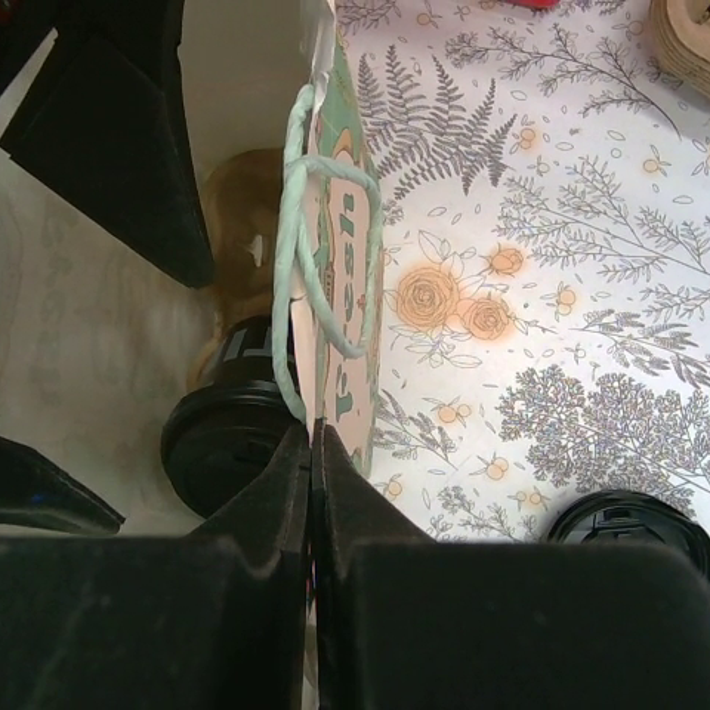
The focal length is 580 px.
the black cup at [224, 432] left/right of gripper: Left
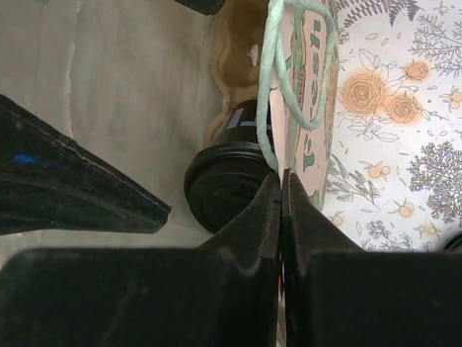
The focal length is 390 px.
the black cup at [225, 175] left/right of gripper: Left
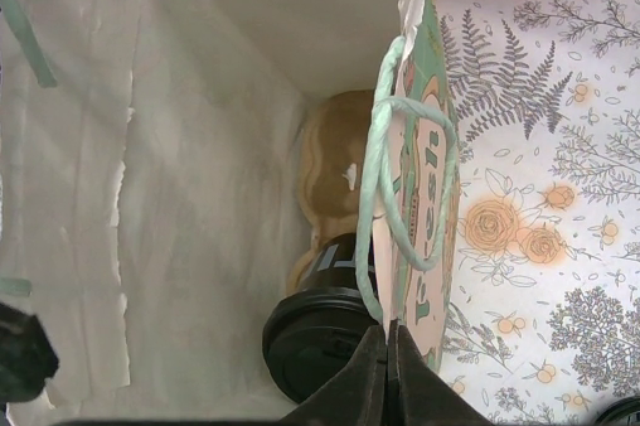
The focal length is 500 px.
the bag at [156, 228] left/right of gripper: Left
